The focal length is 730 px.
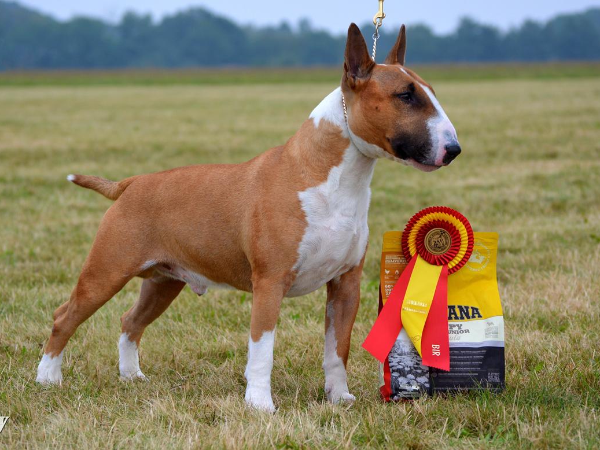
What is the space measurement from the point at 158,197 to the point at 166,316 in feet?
5.89

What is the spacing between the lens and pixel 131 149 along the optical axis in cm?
1568

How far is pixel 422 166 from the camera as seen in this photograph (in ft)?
12.0

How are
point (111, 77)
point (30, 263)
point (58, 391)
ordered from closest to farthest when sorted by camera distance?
point (58, 391) < point (30, 263) < point (111, 77)

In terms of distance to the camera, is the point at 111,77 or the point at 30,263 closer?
the point at 30,263

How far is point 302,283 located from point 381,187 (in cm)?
715

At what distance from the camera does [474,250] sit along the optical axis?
4.17 meters

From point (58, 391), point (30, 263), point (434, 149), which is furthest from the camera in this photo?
point (30, 263)

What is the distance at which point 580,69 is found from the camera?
61.4m

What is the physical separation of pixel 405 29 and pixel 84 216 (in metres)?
6.44

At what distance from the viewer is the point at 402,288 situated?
4.16 m

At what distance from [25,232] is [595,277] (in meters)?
6.16

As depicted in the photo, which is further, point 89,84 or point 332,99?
point 89,84

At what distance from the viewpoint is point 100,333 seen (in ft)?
17.7

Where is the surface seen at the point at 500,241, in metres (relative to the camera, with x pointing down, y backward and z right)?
(0.17, -7.77, 2.12)

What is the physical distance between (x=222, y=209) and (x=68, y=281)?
3131 mm

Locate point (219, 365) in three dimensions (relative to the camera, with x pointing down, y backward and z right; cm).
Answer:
(94, -488, -54)

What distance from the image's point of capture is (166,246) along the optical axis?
425cm

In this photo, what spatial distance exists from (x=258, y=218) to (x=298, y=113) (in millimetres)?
19877

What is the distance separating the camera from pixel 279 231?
12.5 ft

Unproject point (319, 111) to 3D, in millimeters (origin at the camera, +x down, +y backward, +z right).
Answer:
(-620, -3992, 104)

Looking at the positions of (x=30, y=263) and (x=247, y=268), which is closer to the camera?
(x=247, y=268)

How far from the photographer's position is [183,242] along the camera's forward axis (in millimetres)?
4189
